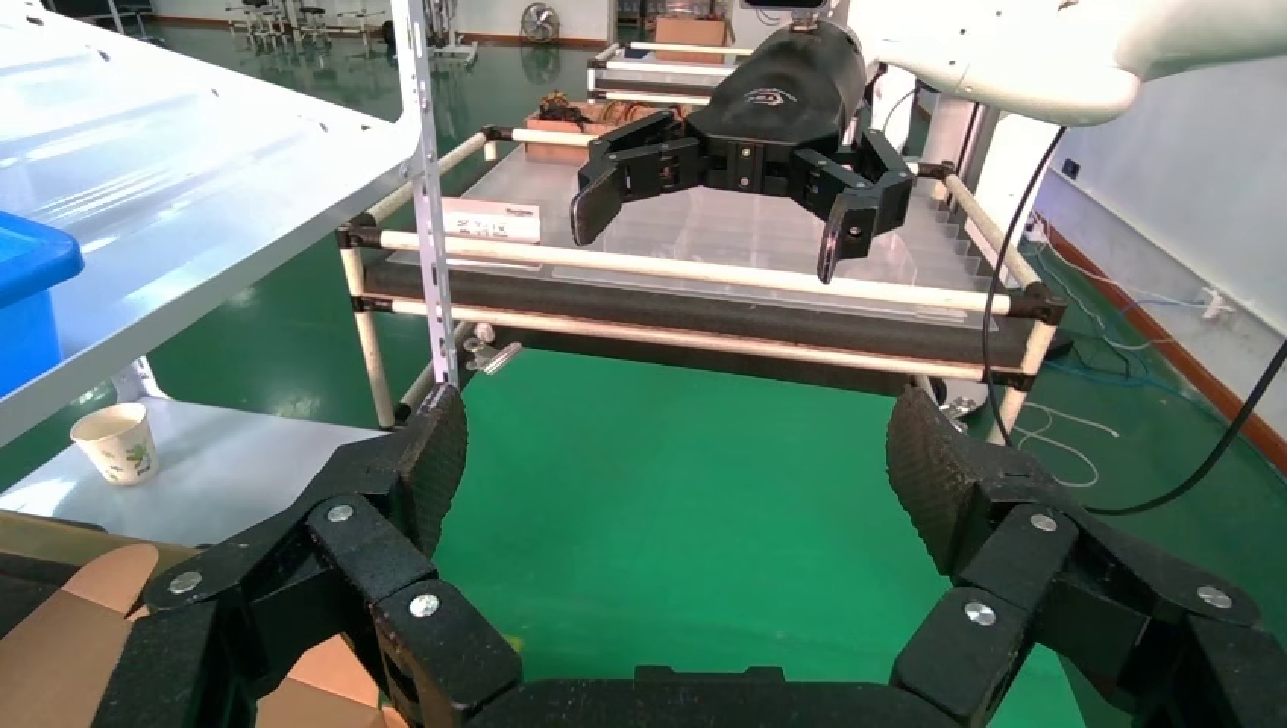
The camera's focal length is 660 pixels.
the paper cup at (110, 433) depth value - 76 centimetres
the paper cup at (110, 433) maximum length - 9 centimetres
